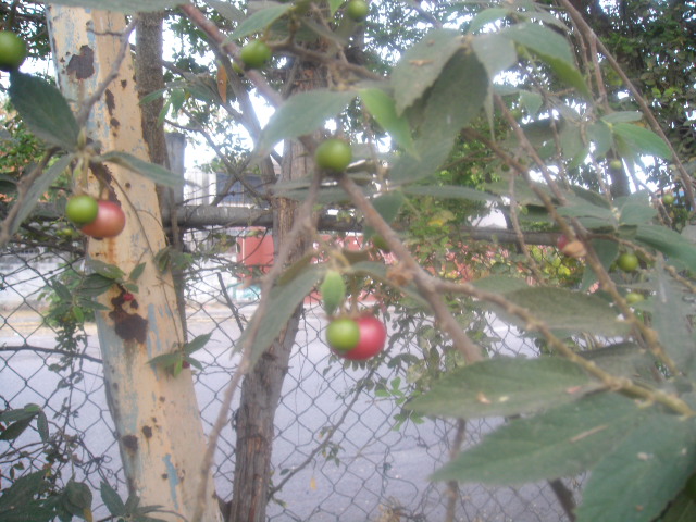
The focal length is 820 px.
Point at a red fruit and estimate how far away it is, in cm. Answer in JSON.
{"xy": [368, 339], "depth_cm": 23.9}
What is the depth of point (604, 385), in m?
0.19
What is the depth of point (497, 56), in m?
0.21
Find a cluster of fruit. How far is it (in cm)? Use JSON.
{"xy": [357, 337], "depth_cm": 22.9}
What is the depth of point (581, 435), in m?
0.18
